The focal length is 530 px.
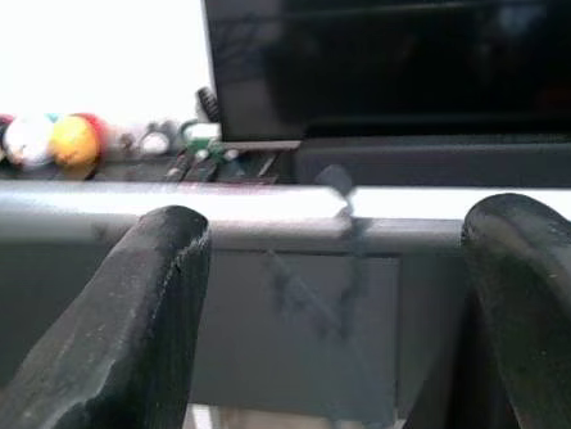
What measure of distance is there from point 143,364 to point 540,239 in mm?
59

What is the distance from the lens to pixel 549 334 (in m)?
0.072

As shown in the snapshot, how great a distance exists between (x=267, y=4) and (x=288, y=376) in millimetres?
598

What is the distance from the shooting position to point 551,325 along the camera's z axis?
0.233 feet

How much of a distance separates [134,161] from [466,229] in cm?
105.1

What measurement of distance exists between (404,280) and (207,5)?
0.538 meters

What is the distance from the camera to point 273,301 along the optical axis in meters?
0.787

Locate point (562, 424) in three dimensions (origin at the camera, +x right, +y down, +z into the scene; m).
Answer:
(0.037, 0.028, 0.070)

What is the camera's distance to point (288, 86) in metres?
0.892

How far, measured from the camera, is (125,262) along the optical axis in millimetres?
75

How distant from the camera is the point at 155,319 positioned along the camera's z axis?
0.066 meters

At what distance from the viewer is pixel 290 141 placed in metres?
0.930

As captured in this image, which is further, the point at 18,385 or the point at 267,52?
the point at 267,52

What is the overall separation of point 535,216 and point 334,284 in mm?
686

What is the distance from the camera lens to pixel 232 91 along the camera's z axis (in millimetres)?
912

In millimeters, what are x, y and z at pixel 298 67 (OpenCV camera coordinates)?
(24, -247, 873)

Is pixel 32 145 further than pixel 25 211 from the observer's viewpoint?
Yes

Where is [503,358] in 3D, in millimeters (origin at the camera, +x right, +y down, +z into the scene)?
(37, 24, 87)

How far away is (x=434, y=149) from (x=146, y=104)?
1.983ft

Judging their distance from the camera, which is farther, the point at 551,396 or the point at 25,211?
the point at 25,211

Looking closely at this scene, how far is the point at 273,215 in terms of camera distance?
213mm

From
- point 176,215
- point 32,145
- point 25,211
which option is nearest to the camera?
point 176,215

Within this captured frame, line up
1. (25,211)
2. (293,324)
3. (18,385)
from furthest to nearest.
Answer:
1. (293,324)
2. (25,211)
3. (18,385)
